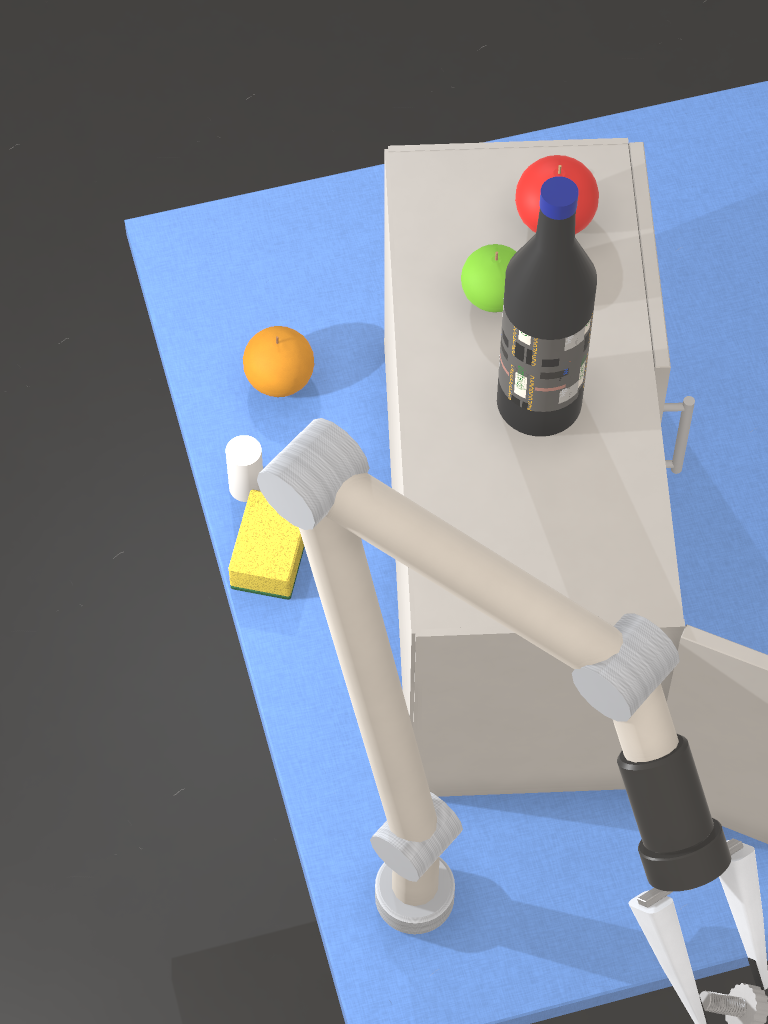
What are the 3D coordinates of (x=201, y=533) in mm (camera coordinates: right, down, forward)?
(-252, 30, 3549)

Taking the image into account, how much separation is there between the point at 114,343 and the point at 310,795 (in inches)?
55.19

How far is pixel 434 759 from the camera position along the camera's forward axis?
93.46 inches

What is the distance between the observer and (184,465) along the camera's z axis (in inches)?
141.95

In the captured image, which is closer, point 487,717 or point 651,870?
point 651,870

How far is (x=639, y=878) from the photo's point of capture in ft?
7.88

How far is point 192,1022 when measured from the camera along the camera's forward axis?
3.19 meters

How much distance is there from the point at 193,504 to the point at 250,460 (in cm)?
102.8

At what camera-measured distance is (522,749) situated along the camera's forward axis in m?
2.36

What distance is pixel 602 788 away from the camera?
244.6 cm

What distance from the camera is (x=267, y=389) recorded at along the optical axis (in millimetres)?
2640

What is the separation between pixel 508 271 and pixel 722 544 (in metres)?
0.57

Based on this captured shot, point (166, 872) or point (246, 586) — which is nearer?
point (246, 586)

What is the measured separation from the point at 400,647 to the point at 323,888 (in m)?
0.26

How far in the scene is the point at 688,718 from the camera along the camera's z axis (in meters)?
2.28

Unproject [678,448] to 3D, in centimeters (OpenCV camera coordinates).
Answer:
(28.3, -6.1, 247.1)

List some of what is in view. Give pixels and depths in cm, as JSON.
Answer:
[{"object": "sponge", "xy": [265, 551], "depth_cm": 253.6}, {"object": "bolt", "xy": [738, 1004], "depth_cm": 203.0}]
